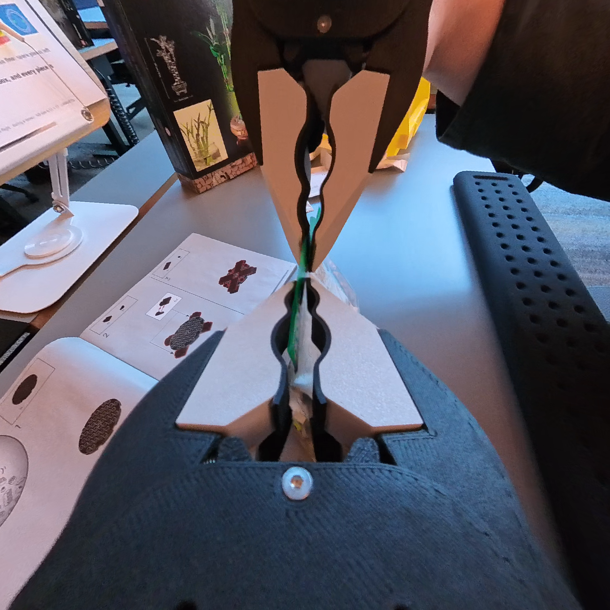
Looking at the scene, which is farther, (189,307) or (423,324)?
(189,307)

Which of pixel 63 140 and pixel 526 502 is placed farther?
pixel 63 140

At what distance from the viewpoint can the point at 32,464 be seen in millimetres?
212

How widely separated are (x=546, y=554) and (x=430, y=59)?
348 mm

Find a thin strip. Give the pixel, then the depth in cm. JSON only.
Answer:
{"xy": [293, 334], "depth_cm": 11.5}

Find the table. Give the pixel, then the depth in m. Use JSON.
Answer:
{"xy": [412, 264], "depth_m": 0.331}

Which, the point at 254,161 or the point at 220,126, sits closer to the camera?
the point at 220,126

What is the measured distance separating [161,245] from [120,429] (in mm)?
373

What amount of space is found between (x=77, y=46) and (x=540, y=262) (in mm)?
2480

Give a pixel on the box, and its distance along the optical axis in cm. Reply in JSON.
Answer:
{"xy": [185, 99], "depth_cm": 36.8}

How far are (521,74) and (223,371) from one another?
0.27 meters

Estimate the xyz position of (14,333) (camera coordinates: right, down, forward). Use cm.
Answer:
(-33.3, 3.3, 29.3)

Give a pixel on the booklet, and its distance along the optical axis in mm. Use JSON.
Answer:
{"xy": [211, 297], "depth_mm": 313}

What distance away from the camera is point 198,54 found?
1.156ft

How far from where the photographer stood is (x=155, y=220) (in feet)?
1.37

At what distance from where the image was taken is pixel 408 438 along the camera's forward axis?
0.06 m

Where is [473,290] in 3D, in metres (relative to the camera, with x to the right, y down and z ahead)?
(0.199, -0.017, 0.302)

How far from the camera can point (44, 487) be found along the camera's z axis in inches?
7.96

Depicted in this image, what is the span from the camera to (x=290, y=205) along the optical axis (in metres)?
0.14

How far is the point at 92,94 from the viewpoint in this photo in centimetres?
32.8

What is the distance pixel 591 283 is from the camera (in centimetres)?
116.6

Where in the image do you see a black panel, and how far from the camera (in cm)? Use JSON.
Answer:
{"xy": [534, 280], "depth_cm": 27.9}
